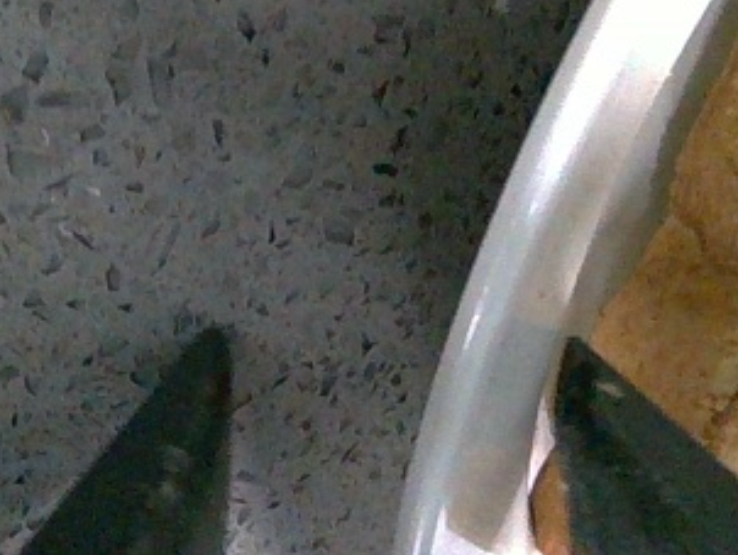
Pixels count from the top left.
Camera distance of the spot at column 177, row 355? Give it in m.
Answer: about 0.095 metres
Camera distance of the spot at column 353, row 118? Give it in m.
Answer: about 0.094 metres
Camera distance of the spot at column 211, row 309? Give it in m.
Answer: about 0.095 metres
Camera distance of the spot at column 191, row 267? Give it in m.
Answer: about 0.091 metres
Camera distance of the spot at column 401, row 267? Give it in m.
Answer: about 0.108 metres
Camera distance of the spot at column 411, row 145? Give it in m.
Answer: about 0.100 metres
